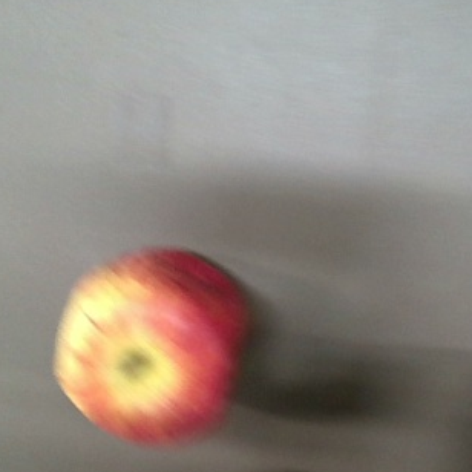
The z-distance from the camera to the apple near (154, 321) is 21.0 centimetres.
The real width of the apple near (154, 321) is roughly 6.7 centimetres.
